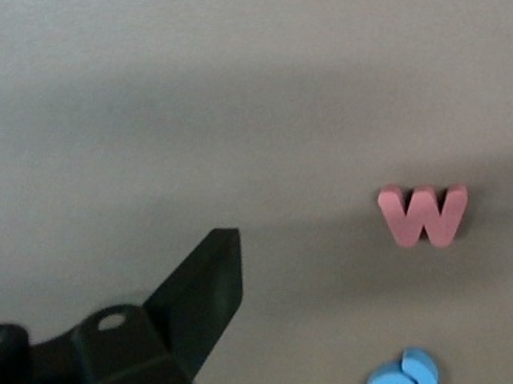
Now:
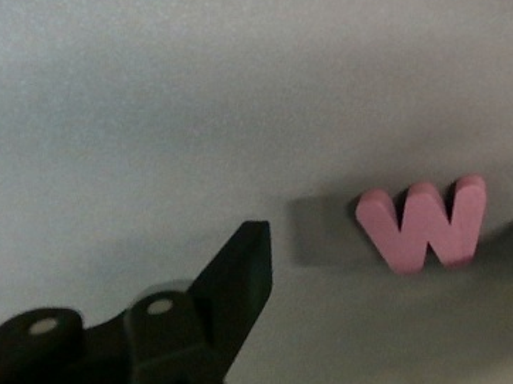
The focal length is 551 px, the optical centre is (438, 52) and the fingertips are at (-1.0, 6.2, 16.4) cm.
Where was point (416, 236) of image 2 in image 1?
[416, 220]
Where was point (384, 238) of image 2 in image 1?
[394, 219]
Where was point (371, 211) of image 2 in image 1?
[388, 199]
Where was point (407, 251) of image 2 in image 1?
[408, 230]
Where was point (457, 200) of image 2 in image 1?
[446, 200]
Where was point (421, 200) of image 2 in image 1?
[422, 196]
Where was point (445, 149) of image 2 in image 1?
[443, 164]
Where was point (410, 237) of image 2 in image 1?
[411, 221]
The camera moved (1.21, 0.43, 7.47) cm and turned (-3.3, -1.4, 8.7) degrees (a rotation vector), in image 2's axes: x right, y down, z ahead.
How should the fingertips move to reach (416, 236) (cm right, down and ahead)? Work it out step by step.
Match in image 1: (416, 220)
Lens distortion: small
Corrected for the turn = (416, 220) rotated by (3.3, 1.4, -8.7) degrees = (453, 186)
Shift in y = 186 - 236 = -50 px
Pixels from centre = 186 - 52 = 134 px
Depth = (focal length * move down - pixels from centre * move ahead) / shift = (551 * 0.43 - 134 * 7.47) / (-50) = (236.93 - 1000.98) / (-50) = -764.05 / (-50) = 15.3 cm
Right of the camera = (x - centre x) * depth / focal length = (416 - 438) * 15.3 / 551 = -0.6 cm
Down from the camera = (y - centre y) * depth / focal length = (236 - 52) * 15.3 / 551 = 5.1 cm
Offset = (right, down, depth) - fingertips = (-0.6, 5.1, 15.3) - (-1.0, 6.2, 16.4) = (0.4, -1.1, -1.1) cm
Between the fingers? maybe
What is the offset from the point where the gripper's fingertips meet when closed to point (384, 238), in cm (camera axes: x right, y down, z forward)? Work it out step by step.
Match in image 1: (394, 219)
Lens distortion: small
Corrected for the turn = (394, 219) rotated by (3.3, 1.4, -8.7) degrees = (431, 188)
Shift in y = 188 - 238 = -50 px
Pixels from centre = 188 - 52 = 136 px
Depth = (focal length * move down - pixels from centre * move ahead) / shift = (551 * 0.43 - 136 * 7.47) / (-50) = (236.93 - 1015.92) / (-50) = -778.99 / (-50) = 15.6 cm
Right of the camera = (x - centre x) * depth / focal length = (384 - 438) * 15.6 / 551 = -1.5 cm
Down from the camera = (y - centre y) * depth / focal length = (238 - 52) * 15.6 / 551 = 5.3 cm
Offset = (right, down, depth) - fingertips = (-1.5, 5.3, 15.6) - (-1.0, 6.2, 16.4) = (-0.5, -0.9, -0.8) cm
Between the fingers? yes
